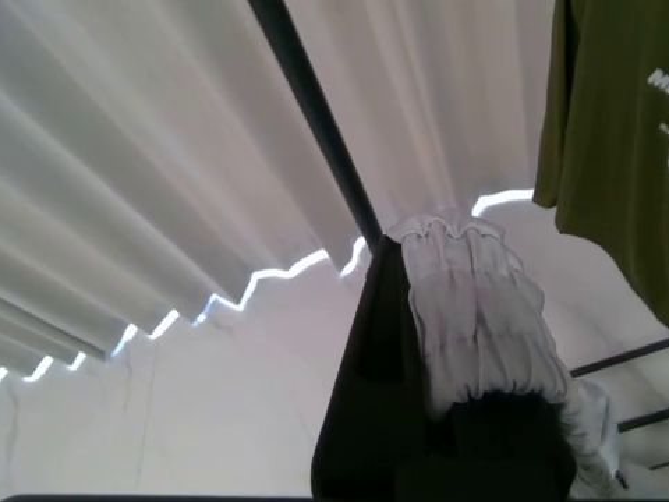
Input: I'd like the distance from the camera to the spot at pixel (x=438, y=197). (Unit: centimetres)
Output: About 137 centimetres
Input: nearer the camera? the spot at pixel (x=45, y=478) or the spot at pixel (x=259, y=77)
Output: The spot at pixel (x=259, y=77)
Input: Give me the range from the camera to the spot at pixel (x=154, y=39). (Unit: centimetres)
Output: About 91 centimetres
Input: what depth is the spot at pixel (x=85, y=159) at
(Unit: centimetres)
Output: About 107 centimetres
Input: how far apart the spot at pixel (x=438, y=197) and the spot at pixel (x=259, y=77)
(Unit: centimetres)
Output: About 63 centimetres
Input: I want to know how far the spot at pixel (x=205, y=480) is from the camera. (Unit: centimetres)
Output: About 124 centimetres
